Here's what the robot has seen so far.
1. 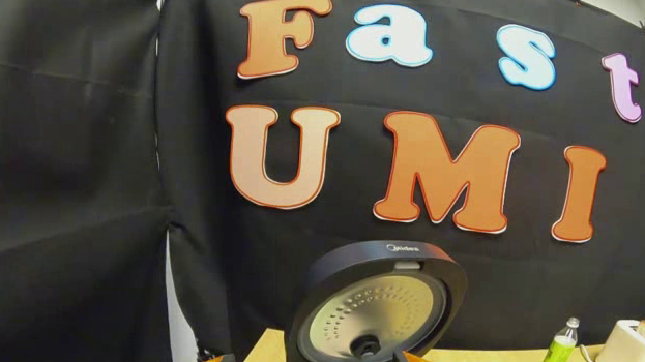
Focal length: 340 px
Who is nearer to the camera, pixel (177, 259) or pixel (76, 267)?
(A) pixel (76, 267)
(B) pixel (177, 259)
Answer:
A
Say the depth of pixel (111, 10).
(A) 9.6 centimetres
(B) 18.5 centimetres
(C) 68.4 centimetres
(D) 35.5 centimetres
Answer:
C
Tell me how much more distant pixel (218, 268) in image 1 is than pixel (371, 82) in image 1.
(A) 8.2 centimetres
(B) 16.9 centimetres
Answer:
B
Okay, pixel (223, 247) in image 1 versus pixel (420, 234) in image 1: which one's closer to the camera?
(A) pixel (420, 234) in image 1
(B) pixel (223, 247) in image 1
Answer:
A
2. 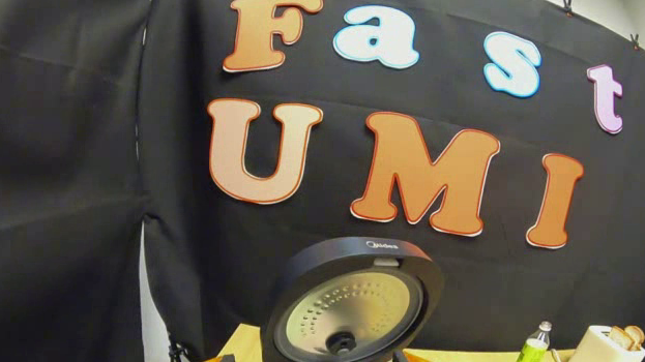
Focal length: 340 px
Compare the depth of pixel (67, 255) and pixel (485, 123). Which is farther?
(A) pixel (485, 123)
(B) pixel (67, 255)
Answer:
A
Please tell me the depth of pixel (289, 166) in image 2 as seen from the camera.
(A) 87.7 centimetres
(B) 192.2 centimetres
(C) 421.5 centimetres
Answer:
A
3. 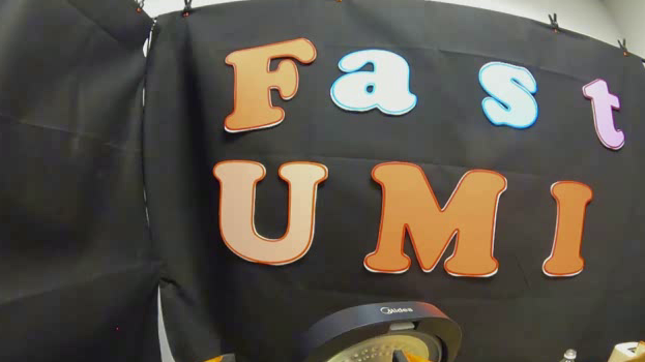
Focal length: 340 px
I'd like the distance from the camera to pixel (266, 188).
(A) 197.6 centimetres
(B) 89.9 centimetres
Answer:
B
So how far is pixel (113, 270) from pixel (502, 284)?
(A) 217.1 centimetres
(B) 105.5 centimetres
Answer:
B
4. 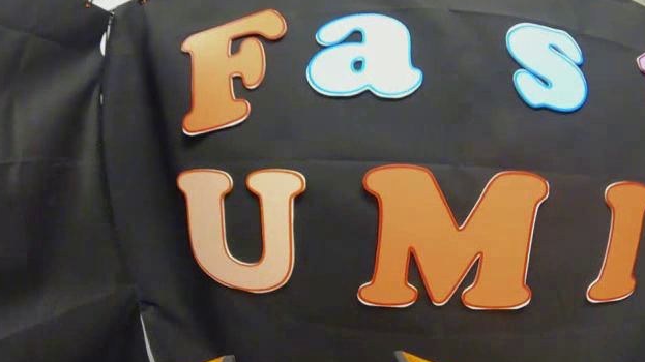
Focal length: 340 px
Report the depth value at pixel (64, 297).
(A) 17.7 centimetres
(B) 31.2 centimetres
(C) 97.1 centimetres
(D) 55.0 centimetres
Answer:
D
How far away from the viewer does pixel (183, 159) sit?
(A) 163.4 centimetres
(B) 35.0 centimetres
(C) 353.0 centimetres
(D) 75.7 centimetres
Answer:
D
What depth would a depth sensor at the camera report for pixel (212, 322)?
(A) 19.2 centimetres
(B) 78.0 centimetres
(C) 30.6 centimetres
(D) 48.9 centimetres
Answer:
B
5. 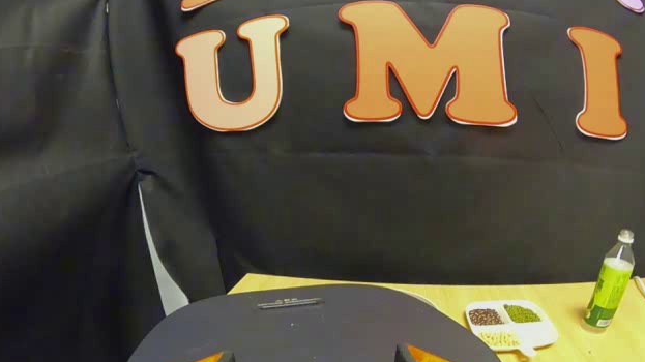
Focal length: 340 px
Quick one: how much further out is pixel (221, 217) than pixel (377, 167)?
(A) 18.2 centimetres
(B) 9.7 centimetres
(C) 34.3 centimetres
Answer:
A
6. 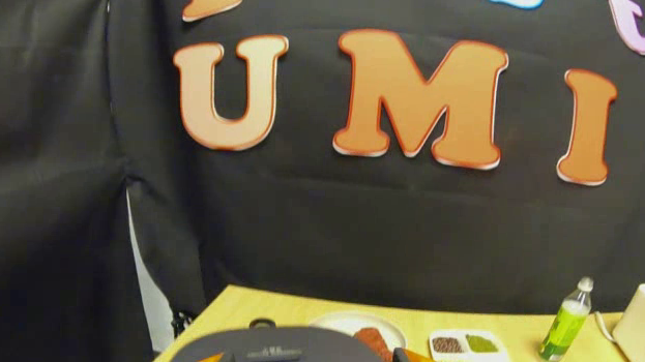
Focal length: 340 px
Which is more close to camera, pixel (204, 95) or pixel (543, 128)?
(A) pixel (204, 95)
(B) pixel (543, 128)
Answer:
B
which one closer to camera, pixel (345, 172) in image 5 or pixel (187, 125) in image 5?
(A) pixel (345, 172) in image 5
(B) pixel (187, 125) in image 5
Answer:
A
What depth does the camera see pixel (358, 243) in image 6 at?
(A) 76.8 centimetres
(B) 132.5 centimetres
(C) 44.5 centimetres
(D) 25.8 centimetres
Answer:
A
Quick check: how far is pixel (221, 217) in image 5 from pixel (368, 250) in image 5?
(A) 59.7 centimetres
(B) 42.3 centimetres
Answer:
B
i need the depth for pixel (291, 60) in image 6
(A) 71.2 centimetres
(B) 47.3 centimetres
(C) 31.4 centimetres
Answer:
A
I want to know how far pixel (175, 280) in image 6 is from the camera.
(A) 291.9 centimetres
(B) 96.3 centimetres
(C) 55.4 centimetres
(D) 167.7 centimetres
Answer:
B
